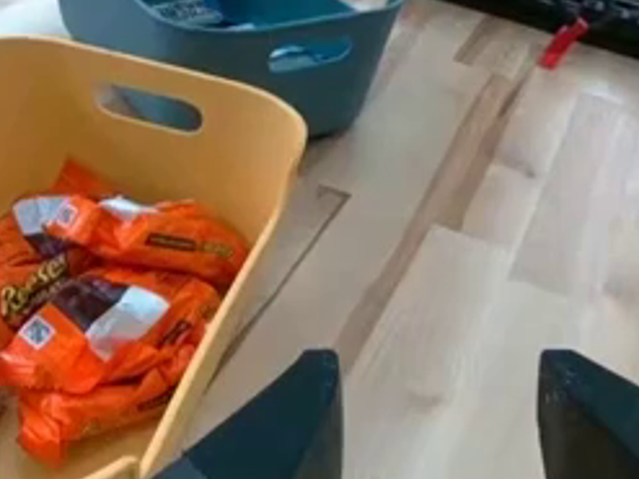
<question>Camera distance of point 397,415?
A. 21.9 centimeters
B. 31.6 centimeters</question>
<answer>B.</answer>
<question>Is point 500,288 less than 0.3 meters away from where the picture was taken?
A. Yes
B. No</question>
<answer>B.</answer>
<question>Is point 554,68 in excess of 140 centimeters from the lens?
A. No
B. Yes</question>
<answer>A.</answer>
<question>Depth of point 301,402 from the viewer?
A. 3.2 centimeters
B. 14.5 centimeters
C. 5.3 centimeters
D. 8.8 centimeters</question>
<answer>D.</answer>
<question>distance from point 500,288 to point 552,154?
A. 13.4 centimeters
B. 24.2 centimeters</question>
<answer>A.</answer>
